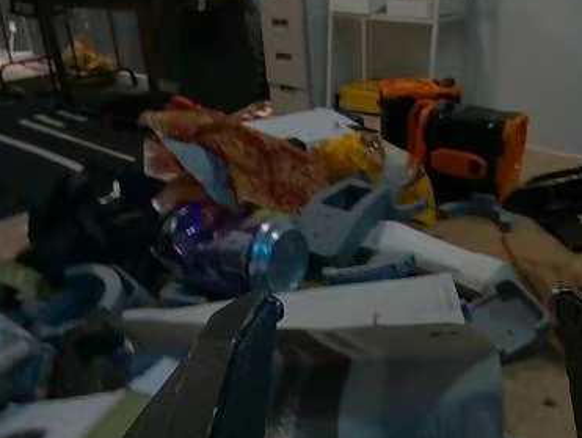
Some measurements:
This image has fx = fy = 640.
1. I want to know how far the spot at (342, 148) is from the camera.
approx. 55.7 cm
2. depth of the spot at (83, 349)
approx. 36.8 cm
3. distance from camera to the spot at (421, 208)?
approx. 53.8 cm
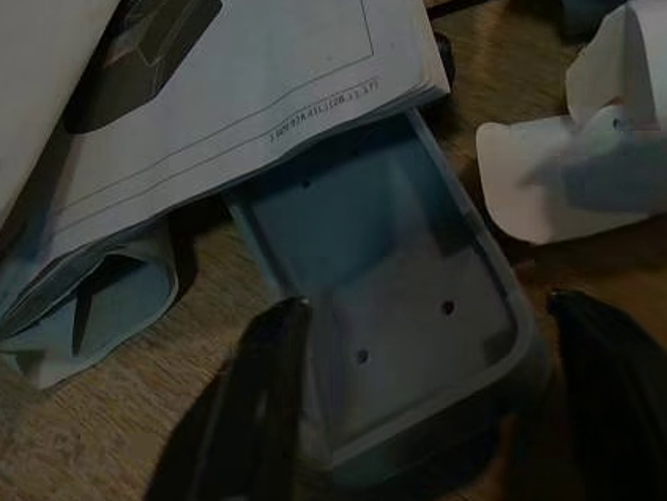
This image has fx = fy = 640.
4. I want to know how far the spot at (481, 415) is from the camera.
approx. 9.9 cm
5. depth of the spot at (81, 298)
approx. 15.2 cm
6. distance from camera to the spot at (609, 48)?
approx. 10.6 cm
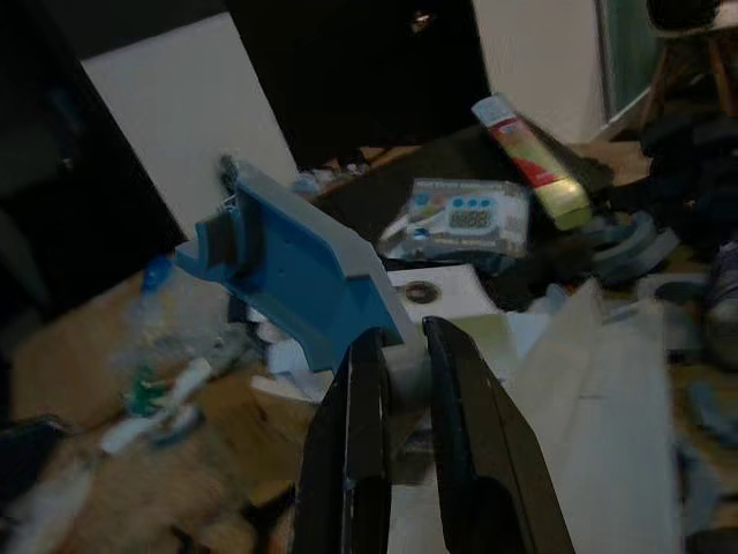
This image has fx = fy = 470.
7. I want to know how far the spot at (328, 264) is from the camera.
approx. 13.6 cm
8. depth of the spot at (492, 271)
approx. 33.0 cm
9. distance from camera to the spot at (336, 180)?
approx. 73.0 cm
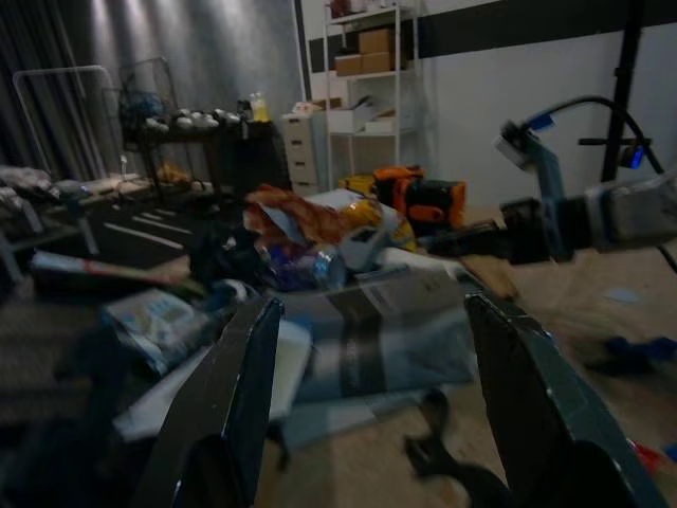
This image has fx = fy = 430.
10. I want to know how far the spot at (83, 315) is from the camera.
approx. 37.2 cm
11. depth of the spot at (373, 278)
approx. 49.6 cm
12. distance from camera to the spot at (547, 303)?
approx. 46.1 cm
